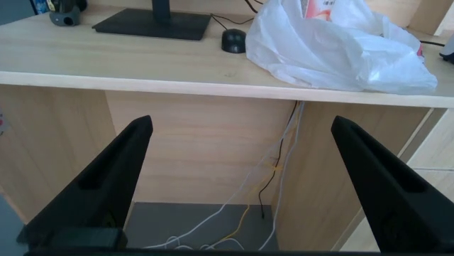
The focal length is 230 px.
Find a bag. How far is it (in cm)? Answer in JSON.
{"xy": [340, 49], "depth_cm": 26.5}
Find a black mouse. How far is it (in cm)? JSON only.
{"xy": [235, 41], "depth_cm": 42.7}
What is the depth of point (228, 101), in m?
0.86
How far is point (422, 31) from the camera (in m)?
0.69
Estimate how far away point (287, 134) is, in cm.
93.5
